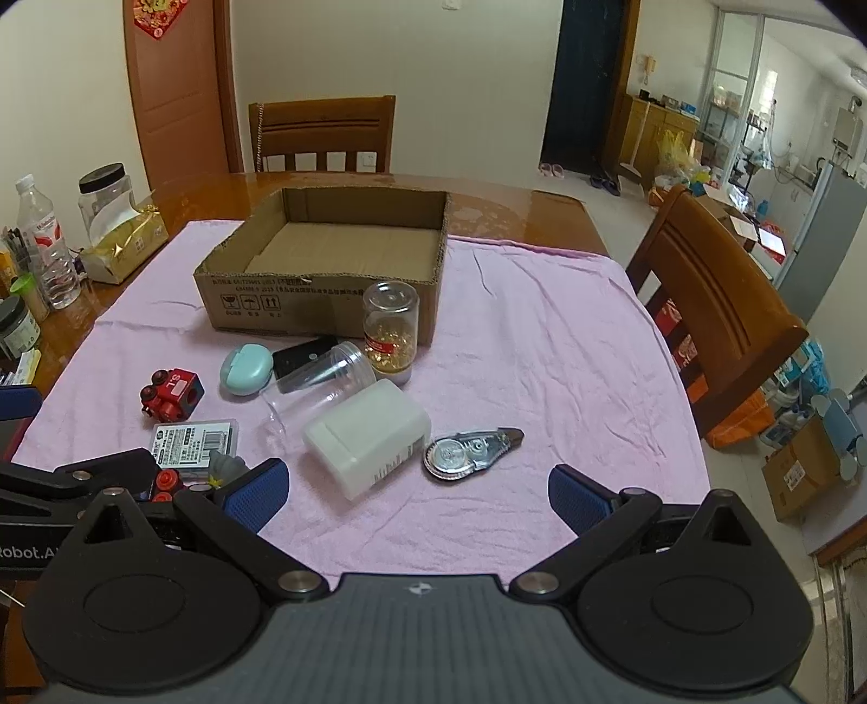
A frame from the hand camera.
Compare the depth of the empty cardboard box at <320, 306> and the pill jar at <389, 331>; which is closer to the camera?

The pill jar is nearer.

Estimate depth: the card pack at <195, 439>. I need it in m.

About 0.307 m from the camera.

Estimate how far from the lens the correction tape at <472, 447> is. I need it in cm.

31.9 cm from the camera.

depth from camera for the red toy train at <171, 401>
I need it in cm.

Estimated at 31.5 cm.

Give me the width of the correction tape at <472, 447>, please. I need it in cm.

About 3.4 cm, judging by the image.

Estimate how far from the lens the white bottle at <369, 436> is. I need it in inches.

The depth is 11.3 in.

